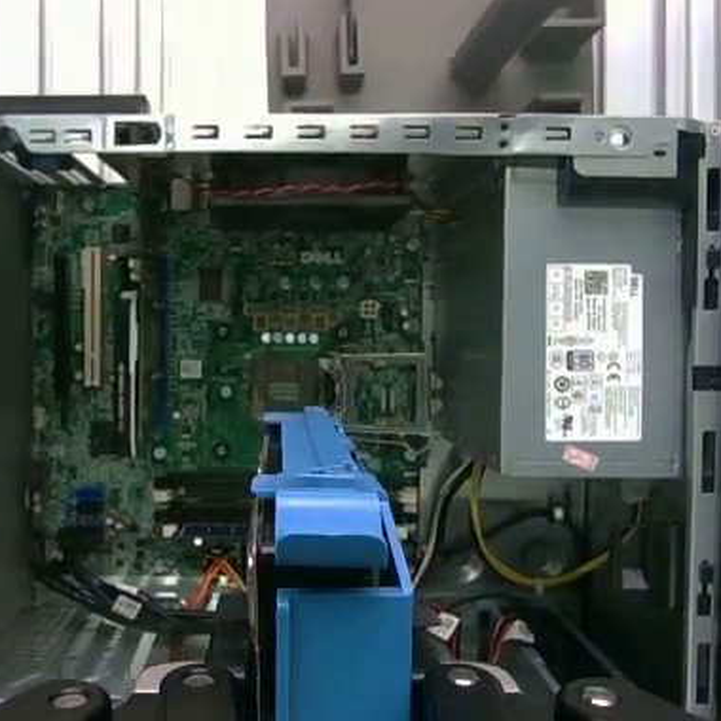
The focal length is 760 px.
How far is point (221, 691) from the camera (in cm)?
10.9
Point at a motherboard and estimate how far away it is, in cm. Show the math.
Pixel: (186, 325)
Endpoints: (35, 373), (432, 376)
Size in the image = √((432 − 35)² + (376 − 373)²) = 397 px
Actual size ≈ 24.5 cm
Distance from the camera = focal length × actual size ÷ size in the image = 760 × 24.5 ÷ 397 = 46.9 cm
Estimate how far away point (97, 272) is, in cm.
45.8
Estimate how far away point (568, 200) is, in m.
0.325
